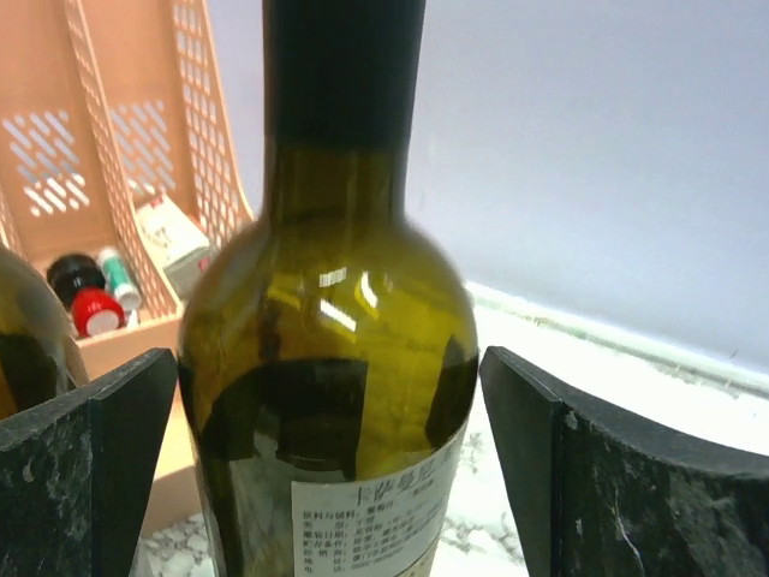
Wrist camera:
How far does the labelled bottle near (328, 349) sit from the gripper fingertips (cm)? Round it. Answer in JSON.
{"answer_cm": 5}
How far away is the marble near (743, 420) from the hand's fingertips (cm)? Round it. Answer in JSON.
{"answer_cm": 36}
